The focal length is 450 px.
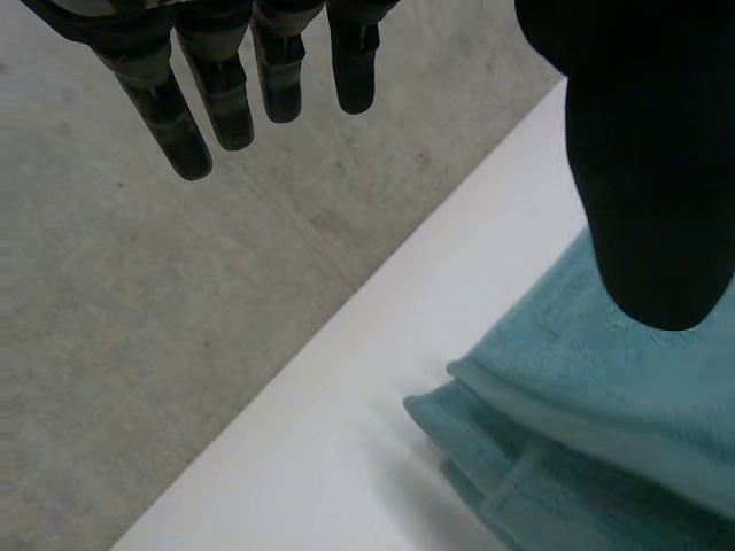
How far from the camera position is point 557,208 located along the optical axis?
1.424ft

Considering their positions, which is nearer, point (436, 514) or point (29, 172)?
point (436, 514)

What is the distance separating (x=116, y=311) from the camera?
560mm

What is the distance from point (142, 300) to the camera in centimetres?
57.0

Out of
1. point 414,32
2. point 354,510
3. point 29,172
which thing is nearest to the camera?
point 354,510

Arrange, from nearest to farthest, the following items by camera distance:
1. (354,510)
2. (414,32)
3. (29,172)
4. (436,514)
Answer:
(436,514) → (354,510) → (29,172) → (414,32)

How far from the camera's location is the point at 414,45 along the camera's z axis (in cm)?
68.8

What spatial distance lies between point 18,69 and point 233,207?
0.277m

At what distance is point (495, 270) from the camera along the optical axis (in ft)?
1.376

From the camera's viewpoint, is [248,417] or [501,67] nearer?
[248,417]

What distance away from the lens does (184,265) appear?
1.922 feet

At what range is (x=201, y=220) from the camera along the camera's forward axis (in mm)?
590

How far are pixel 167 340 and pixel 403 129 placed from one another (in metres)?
0.454

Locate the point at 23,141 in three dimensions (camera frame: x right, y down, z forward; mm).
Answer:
(-398, -159, 515)

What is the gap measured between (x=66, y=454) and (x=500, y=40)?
87.2 centimetres

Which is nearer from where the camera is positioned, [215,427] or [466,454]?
[466,454]

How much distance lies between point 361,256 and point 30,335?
1.403 ft

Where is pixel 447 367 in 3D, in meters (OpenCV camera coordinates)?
(0.059, 0.067, 0.340)

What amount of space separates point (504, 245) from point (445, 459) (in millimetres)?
241

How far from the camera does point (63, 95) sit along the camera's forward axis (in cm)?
52.7

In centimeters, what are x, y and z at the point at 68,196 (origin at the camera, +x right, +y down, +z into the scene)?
(-35.9, -9.9, 53.4)

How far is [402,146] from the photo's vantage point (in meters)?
0.689

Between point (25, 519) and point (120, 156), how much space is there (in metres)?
0.452
